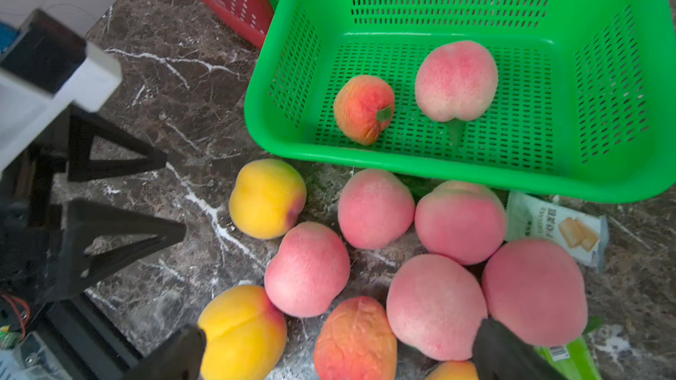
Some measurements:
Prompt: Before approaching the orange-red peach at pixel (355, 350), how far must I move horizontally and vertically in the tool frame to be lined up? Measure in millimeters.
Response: Move the gripper 10 mm to the right and 129 mm down.

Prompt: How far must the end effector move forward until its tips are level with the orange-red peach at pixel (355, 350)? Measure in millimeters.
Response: I'd say 81 mm.

